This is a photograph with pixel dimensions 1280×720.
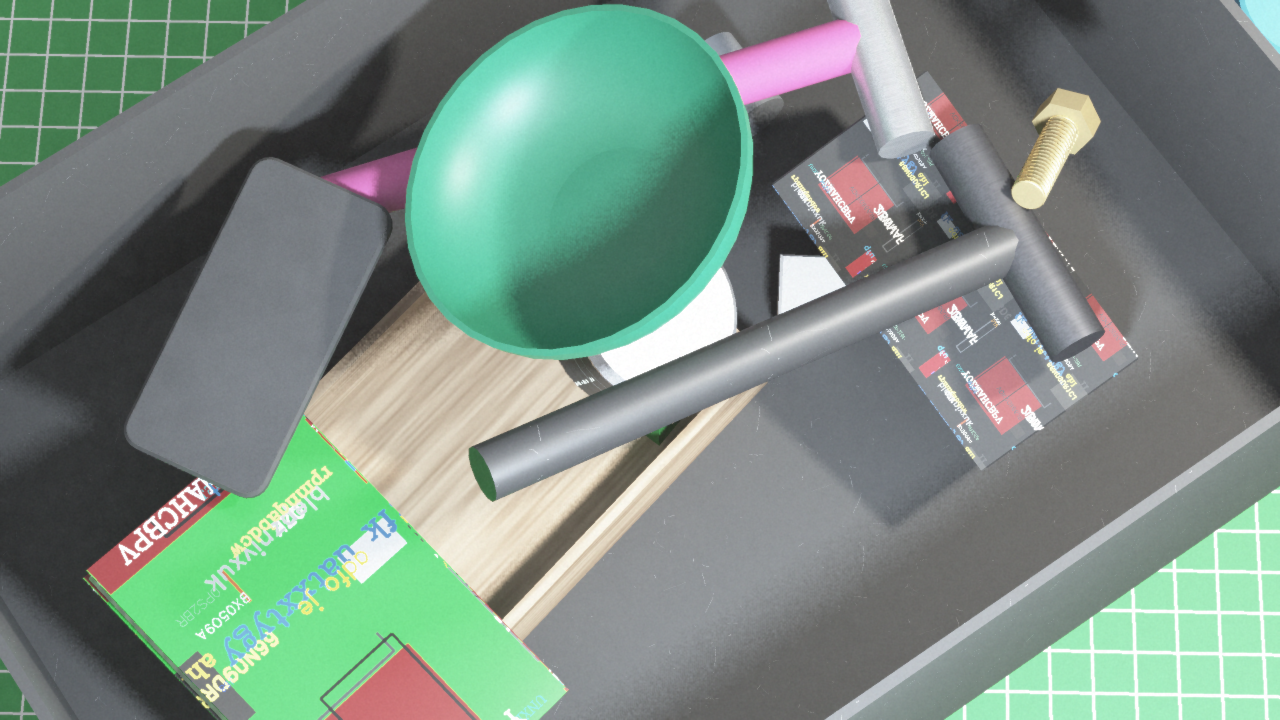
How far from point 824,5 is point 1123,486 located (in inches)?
11.43

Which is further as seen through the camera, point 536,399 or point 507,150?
point 536,399

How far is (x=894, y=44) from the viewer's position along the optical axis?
1.30 m

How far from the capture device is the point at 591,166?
1290 mm

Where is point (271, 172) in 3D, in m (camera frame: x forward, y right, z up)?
(1.297, -0.167, 0.085)

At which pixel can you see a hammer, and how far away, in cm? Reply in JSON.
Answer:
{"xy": [821, 327], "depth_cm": 122.9}

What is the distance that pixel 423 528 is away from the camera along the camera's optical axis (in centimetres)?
136.2

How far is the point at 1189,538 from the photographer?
1329 mm

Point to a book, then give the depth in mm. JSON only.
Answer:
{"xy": [315, 605], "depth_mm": 1280}

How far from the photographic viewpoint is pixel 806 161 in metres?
1.31

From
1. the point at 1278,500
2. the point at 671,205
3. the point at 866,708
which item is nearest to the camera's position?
the point at 866,708

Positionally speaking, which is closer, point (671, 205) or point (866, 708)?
point (866, 708)

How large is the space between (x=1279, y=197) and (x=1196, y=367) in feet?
0.33

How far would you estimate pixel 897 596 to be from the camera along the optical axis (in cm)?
135.1

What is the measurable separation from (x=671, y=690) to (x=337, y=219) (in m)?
0.27

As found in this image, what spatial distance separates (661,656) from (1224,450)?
0.29 meters

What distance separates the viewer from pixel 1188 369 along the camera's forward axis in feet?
4.55

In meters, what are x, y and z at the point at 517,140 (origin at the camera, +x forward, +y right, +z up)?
(1.299, -0.055, 0.099)

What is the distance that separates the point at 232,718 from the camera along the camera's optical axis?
124.8 cm
